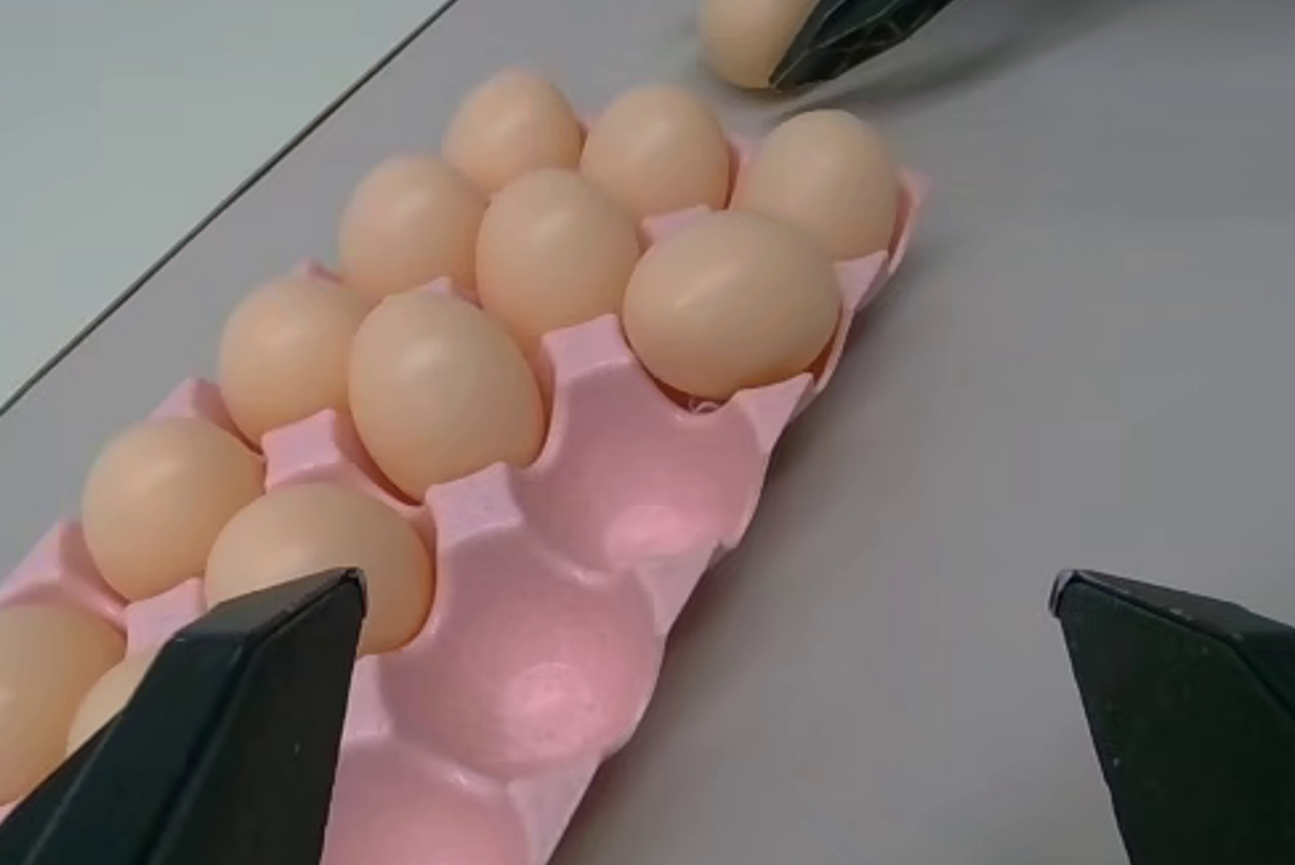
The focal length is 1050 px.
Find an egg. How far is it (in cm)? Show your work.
Location: (732, 302)
Endpoints: (628, 337), (832, 269)
Size in pixels = sqrt((832 - 628)**2 + (337 - 269)**2) = 215 px
Actual size ~ 4.4 cm
Distance from the camera = focal length * actual size / size in pixels = 1050 * 4.4 / 215 = 21.5 cm
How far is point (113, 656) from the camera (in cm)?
19.7
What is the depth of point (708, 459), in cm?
21.4
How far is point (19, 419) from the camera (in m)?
0.29
